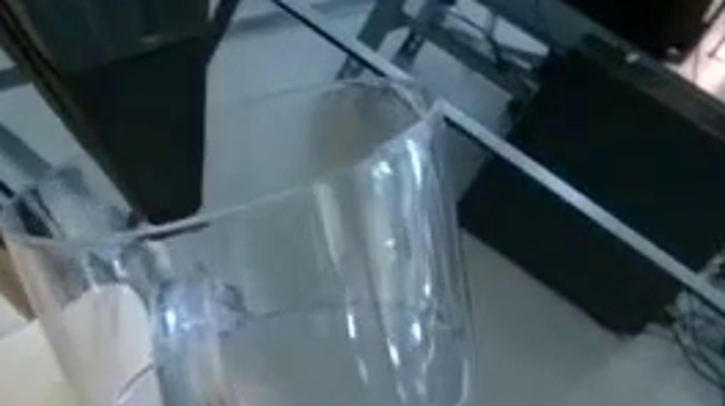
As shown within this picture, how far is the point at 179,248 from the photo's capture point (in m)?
0.122

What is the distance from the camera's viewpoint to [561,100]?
8.185 ft

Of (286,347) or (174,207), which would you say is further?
(174,207)

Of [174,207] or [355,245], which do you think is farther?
[174,207]

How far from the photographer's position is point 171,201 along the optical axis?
0.172 meters

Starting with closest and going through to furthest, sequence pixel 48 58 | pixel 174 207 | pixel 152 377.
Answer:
pixel 152 377 < pixel 48 58 < pixel 174 207

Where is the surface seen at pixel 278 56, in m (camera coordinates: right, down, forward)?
(-0.293, -0.493, 3.113)

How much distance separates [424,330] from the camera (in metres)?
0.142

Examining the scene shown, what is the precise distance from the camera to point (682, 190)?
7.810ft

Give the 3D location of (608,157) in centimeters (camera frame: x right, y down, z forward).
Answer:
(59.6, -10.4, 245.5)

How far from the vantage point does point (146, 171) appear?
167 mm

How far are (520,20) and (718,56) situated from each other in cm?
51.7

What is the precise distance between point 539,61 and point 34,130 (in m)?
1.634

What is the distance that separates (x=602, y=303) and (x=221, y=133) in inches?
96.30

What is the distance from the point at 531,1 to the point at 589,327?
94.2 centimetres

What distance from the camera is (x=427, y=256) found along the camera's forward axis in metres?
0.143

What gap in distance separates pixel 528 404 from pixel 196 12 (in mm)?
2054

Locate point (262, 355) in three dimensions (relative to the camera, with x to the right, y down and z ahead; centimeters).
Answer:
(-1.4, 2.2, 12.7)

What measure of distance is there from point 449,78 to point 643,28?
0.859 metres

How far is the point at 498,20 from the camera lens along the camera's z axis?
3147mm

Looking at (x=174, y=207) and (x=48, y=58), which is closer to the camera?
(x=48, y=58)

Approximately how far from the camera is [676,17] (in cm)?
267.5

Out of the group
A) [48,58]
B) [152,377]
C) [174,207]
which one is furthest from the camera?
[174,207]
